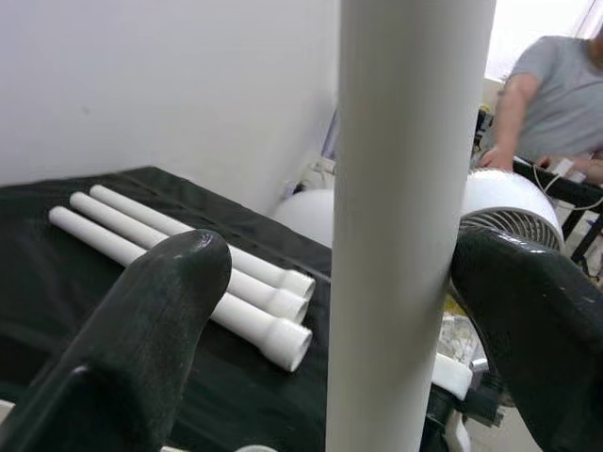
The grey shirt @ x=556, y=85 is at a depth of 1189 mm.
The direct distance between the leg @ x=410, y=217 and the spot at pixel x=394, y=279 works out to 15 mm.
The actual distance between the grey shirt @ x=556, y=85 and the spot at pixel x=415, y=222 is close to 1412 mm.
